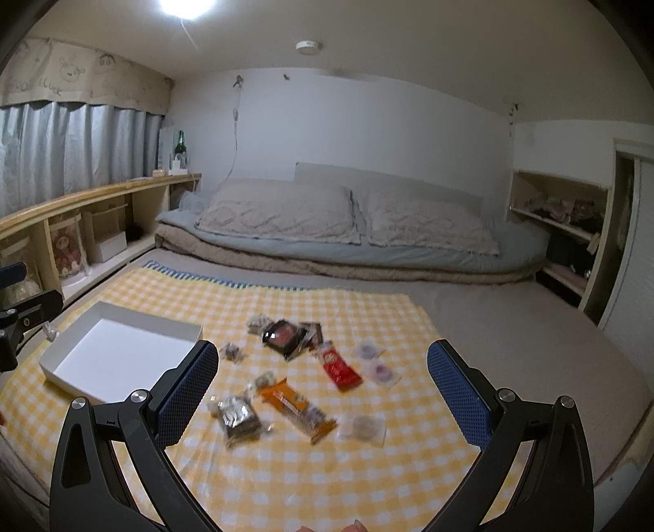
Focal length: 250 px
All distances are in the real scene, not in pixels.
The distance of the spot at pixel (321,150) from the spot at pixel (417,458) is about 133.1 centimeters.
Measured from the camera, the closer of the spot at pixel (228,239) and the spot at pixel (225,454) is the spot at pixel (225,454).
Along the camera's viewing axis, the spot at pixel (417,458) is 29.1 centimeters out.
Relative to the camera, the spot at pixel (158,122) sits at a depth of 106.6 centimeters.
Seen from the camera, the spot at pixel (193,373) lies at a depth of 8.2 centimeters.
